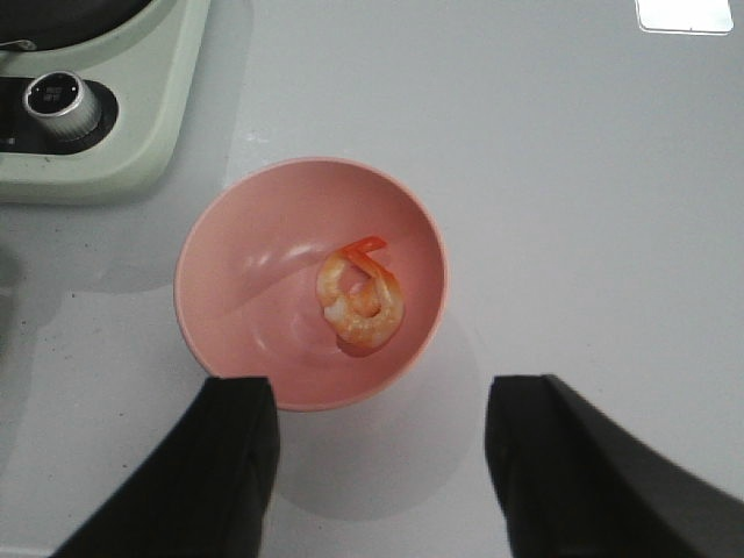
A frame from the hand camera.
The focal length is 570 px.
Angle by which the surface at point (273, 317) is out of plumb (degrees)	76°
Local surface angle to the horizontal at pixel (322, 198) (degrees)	64°
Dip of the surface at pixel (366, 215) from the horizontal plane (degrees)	62°
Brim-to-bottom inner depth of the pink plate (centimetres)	5 centimeters
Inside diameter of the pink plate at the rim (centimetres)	13 centimeters
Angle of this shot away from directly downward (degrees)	23°
